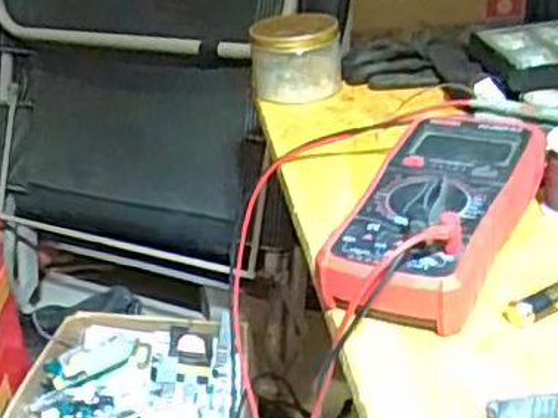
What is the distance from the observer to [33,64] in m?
1.204

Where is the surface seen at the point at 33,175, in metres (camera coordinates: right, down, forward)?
(-0.367, -0.049, 1.257)

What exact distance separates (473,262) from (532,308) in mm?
39

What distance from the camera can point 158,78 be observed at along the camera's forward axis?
44.56 inches

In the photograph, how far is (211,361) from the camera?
999 mm

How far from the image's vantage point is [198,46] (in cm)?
108.5

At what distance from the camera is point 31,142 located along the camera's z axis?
124.6 cm

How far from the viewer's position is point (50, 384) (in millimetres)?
1002

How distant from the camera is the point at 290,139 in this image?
739 millimetres

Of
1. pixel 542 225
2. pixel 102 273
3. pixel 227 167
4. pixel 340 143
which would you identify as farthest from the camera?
pixel 102 273

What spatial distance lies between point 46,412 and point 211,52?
483 millimetres

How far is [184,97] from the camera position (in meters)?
1.127

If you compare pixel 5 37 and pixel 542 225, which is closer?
pixel 542 225

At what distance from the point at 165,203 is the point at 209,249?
9.2 centimetres

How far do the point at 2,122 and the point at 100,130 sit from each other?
15.9 cm

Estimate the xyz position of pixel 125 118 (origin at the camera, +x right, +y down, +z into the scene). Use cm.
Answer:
(-21.4, -12.7, 118.8)

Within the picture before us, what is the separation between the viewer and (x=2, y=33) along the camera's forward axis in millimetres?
1226

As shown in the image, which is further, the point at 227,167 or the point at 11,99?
the point at 11,99

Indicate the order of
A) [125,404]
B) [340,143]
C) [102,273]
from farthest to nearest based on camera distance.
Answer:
[102,273]
[125,404]
[340,143]

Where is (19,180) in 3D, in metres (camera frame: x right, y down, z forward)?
(-0.387, -0.043, 1.258)

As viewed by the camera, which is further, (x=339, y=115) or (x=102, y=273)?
(x=102, y=273)

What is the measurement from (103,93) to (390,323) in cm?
79.6

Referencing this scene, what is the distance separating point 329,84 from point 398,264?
36.1 centimetres
